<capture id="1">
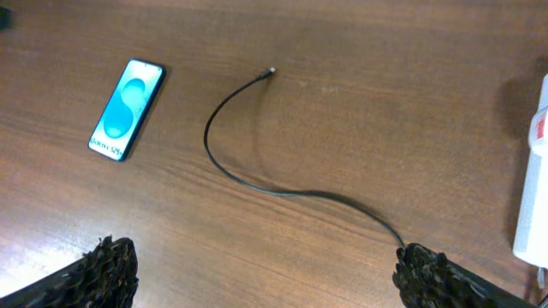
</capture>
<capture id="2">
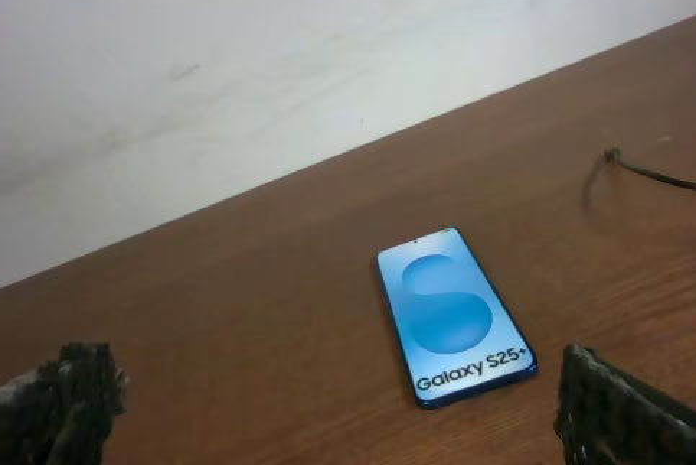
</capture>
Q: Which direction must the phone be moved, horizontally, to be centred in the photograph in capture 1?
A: Right
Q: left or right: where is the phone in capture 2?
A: Right
